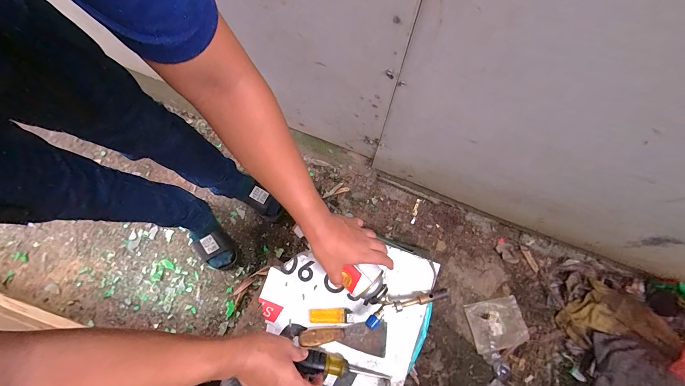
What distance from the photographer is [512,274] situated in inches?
37.74

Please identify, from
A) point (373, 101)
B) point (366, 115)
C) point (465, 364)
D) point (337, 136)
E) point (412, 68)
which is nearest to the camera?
point (412, 68)

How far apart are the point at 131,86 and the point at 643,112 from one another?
2.653ft

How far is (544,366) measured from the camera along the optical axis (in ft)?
2.899

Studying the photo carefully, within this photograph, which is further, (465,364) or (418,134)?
(465,364)

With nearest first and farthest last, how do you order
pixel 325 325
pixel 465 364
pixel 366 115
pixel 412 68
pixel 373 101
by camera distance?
pixel 412 68 → pixel 325 325 → pixel 373 101 → pixel 366 115 → pixel 465 364

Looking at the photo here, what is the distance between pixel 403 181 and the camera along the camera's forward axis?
940 mm

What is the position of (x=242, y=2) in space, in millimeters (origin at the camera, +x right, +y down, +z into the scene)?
(-152, -287, 465)

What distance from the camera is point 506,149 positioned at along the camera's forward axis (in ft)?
1.838

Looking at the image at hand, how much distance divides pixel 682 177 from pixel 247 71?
62.3 cm

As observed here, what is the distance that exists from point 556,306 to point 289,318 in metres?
0.821

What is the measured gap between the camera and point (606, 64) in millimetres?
355

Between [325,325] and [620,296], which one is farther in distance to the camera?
[620,296]

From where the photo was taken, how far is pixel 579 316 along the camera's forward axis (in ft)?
2.915

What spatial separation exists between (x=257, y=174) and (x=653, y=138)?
20.56 inches

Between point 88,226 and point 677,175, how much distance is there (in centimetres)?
152.4

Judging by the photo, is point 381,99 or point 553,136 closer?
point 553,136

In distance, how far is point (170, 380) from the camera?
33.9 cm

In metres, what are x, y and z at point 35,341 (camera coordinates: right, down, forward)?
(-0.273, 0.132, 0.272)

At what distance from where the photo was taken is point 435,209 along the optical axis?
101.9cm

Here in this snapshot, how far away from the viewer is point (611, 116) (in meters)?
0.408

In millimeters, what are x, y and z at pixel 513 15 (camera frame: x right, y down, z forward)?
(188, -195, 341)

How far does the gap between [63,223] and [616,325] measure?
5.835ft
